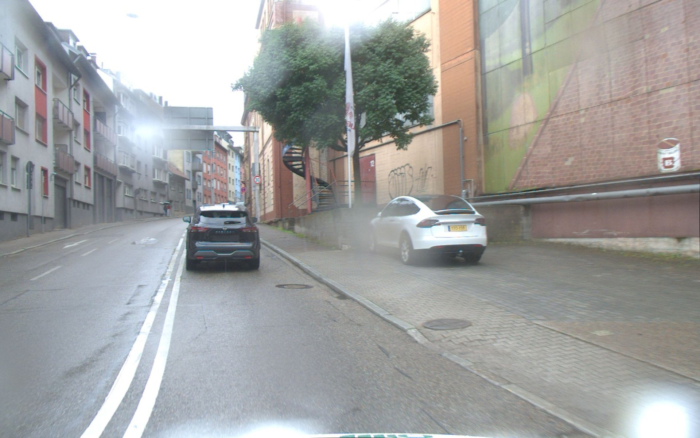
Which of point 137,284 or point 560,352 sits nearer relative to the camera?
point 560,352

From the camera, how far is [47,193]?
33.3 m

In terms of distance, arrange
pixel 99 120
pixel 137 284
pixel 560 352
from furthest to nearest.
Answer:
pixel 99 120 > pixel 137 284 > pixel 560 352

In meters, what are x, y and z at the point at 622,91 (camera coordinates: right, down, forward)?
(8.01, -3.55, 17.71)

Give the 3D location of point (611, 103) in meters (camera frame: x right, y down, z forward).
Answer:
(7.86, -3.28, 18.07)

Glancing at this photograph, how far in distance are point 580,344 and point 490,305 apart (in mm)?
2621

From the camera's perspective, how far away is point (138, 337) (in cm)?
759

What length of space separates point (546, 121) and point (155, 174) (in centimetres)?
6325

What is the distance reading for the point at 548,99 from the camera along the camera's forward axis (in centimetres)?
2042

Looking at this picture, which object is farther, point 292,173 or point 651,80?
point 292,173

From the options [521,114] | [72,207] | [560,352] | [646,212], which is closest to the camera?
[560,352]

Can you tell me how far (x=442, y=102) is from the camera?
84.7 ft

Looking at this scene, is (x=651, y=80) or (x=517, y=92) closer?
(x=651, y=80)

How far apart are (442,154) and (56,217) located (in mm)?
23247

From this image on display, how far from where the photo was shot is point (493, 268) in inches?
572

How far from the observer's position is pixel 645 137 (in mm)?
17003

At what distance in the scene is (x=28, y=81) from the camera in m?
29.5

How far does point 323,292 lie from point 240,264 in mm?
2866

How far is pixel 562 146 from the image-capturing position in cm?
1989

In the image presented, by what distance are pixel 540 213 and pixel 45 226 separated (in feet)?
83.4

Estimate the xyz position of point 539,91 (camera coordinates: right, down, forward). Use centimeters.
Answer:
(649, -419, 2079)

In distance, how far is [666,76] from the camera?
16.4 meters

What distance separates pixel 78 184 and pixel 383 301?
38391 mm
